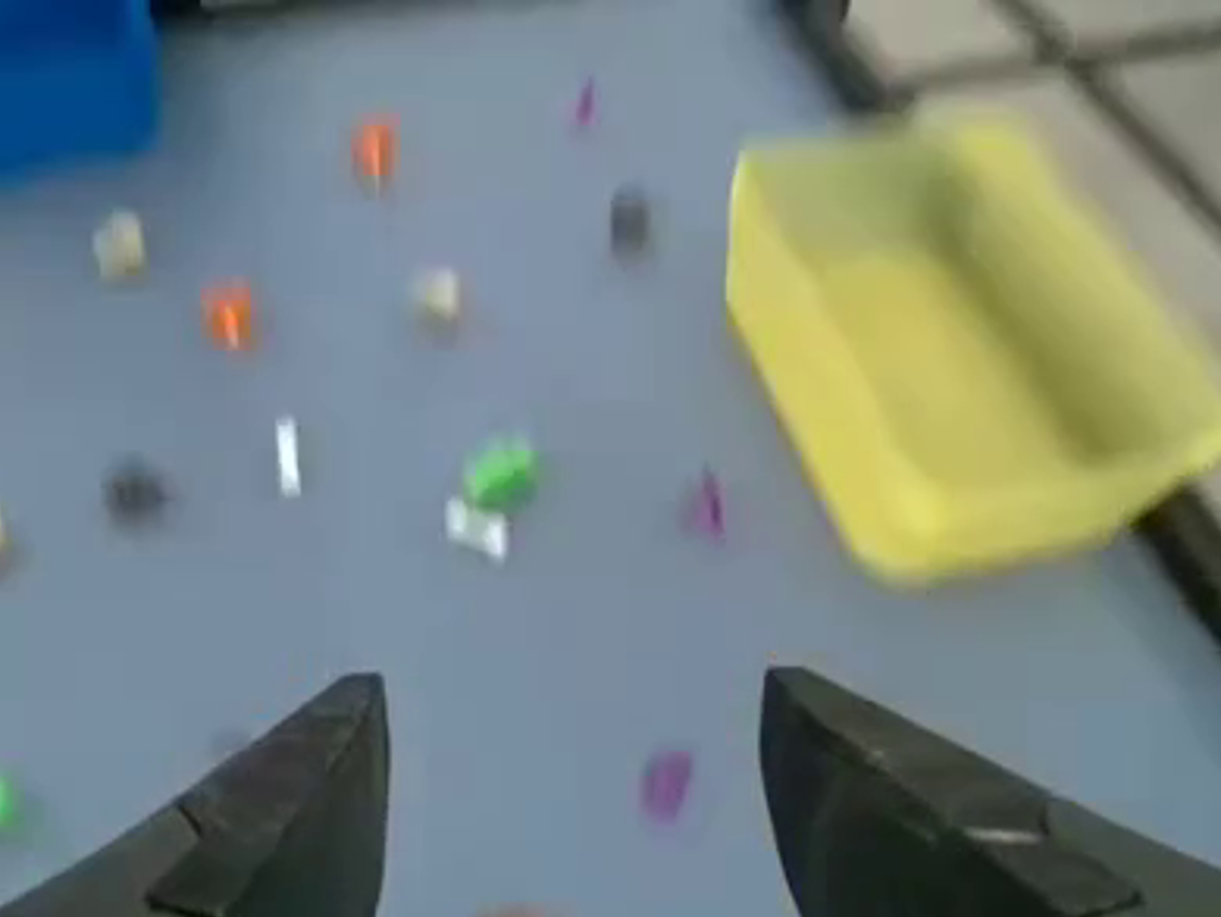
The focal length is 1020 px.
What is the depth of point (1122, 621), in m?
0.381
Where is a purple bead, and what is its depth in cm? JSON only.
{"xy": [668, 777], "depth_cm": 35.1}
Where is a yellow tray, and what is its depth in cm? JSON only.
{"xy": [1000, 395], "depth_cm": 43.5}
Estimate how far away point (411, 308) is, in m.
0.470
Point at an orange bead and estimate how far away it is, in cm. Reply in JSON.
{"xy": [230, 298], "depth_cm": 47.2}
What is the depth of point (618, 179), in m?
0.517
